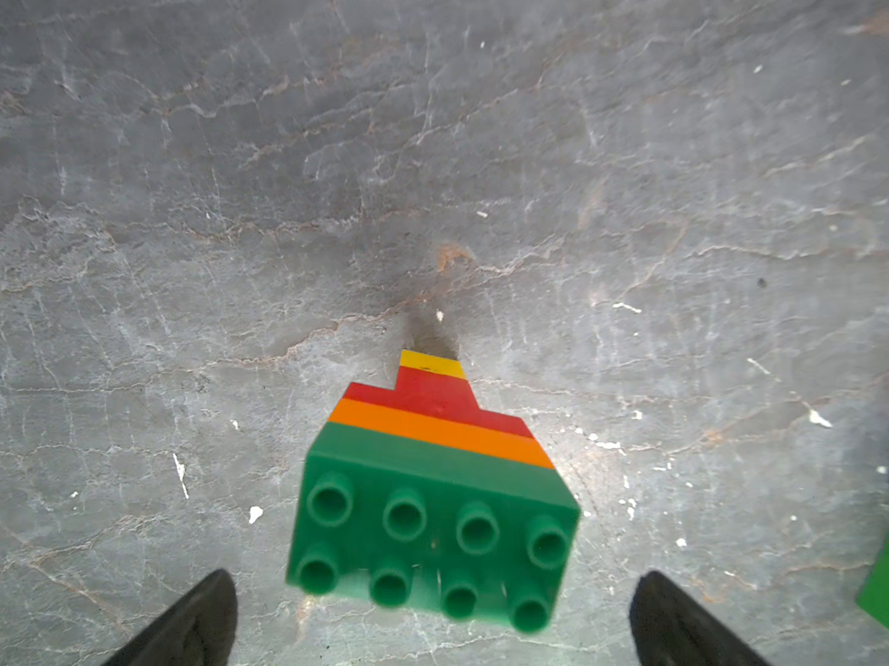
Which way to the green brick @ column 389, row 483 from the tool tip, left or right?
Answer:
left
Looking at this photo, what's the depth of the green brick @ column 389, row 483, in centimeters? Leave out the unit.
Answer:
8.8
